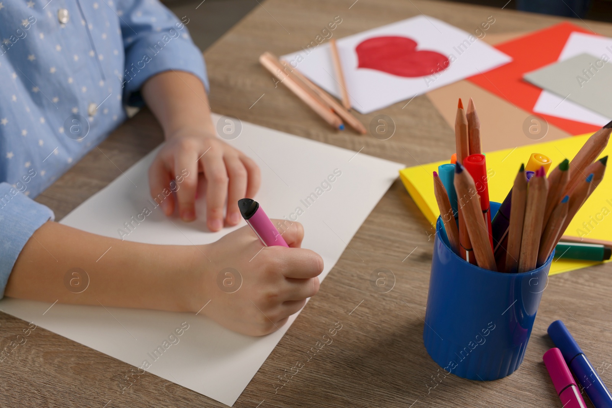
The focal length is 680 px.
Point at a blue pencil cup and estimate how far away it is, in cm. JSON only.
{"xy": [479, 314], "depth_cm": 41.1}
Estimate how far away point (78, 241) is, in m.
0.529
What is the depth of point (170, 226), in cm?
57.6
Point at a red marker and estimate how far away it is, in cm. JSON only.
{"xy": [481, 185], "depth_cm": 38.9}
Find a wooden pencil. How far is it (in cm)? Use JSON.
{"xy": [459, 159], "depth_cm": 40.4}
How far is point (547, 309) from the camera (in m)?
0.480
